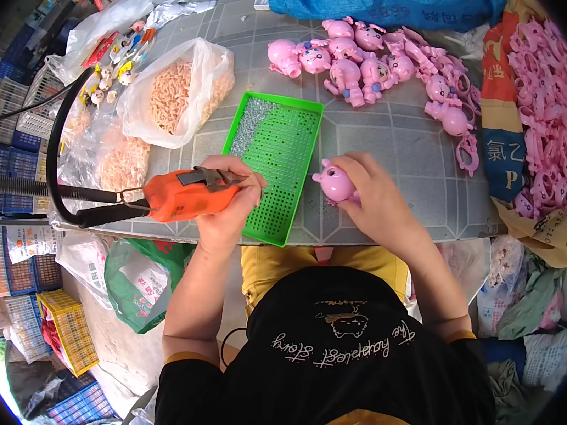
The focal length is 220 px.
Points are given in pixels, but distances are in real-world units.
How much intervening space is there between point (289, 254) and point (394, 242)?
1.079ft

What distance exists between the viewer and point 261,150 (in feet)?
1.20

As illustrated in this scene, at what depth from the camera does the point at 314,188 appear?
1.186 feet

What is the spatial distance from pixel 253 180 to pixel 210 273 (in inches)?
5.25

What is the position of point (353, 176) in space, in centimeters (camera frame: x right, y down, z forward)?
(8.8, -4.5, 26.3)

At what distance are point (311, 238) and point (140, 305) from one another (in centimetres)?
71.6

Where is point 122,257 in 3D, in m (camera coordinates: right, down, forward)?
(-0.577, 0.167, 0.609)

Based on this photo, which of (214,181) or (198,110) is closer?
(214,181)

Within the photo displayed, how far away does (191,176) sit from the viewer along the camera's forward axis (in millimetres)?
146

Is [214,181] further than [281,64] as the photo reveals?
No

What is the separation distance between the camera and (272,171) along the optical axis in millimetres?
360

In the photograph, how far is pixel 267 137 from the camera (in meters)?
0.36

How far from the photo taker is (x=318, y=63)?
1.070 ft

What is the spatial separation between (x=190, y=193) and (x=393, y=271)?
0.47m

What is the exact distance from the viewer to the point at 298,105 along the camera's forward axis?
14.14 inches

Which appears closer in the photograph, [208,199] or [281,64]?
[208,199]

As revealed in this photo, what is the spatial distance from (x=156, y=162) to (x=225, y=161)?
1.026 feet

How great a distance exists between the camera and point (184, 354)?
23.9 cm

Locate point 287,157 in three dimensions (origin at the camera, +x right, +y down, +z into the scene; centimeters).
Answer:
(0.6, -9.3, 35.8)

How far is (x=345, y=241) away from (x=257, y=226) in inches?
5.89

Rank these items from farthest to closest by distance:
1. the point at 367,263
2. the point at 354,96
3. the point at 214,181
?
the point at 367,263
the point at 354,96
the point at 214,181

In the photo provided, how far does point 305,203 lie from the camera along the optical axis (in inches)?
14.31

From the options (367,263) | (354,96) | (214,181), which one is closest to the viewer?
(214,181)
